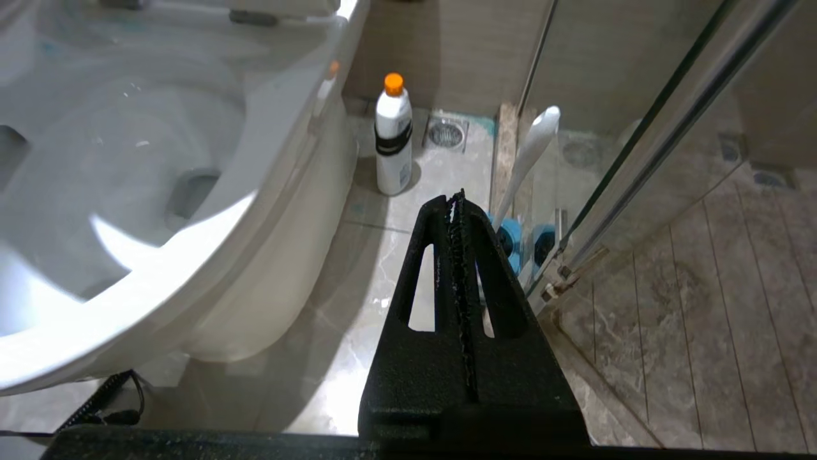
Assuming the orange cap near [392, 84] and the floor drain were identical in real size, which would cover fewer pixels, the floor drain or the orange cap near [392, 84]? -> The floor drain
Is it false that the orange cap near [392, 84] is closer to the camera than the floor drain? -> No
